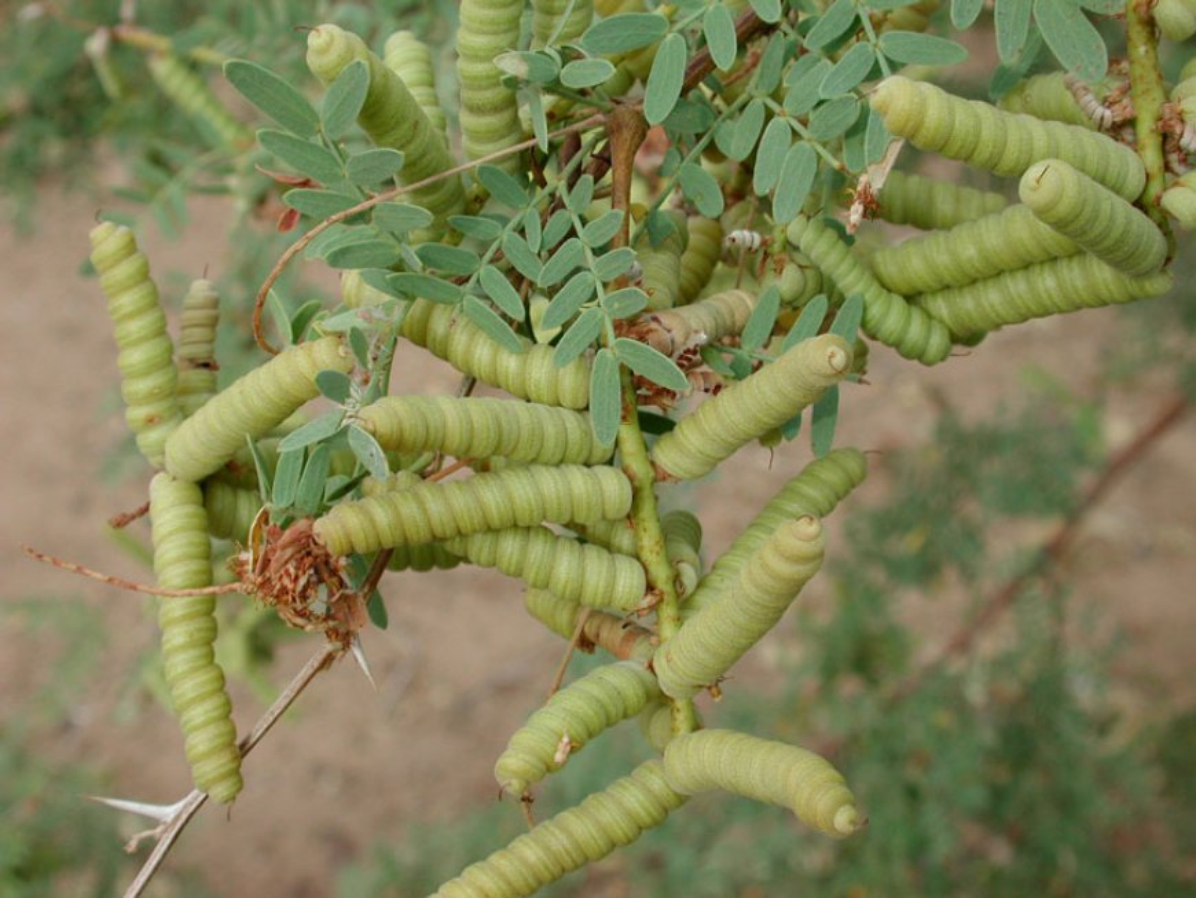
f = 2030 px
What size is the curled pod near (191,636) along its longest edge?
My estimate is 0.041 metres.

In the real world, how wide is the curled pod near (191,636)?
Just about 0.006 metres.

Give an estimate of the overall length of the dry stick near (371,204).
Looks like 0.047 metres.

